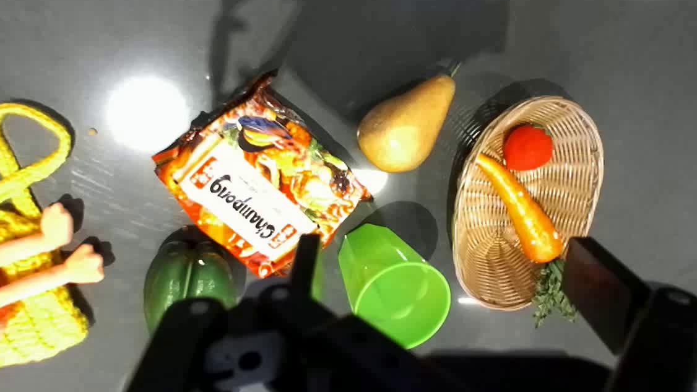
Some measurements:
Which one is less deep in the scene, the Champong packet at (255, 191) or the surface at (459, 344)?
The Champong packet at (255, 191).
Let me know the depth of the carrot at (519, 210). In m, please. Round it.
0.46 metres.
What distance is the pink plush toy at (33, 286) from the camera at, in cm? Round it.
37 centimetres.
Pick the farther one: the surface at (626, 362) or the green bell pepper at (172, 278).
The green bell pepper at (172, 278).
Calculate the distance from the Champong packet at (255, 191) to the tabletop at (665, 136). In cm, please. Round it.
48 centimetres.
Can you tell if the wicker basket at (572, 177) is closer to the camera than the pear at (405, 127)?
No.
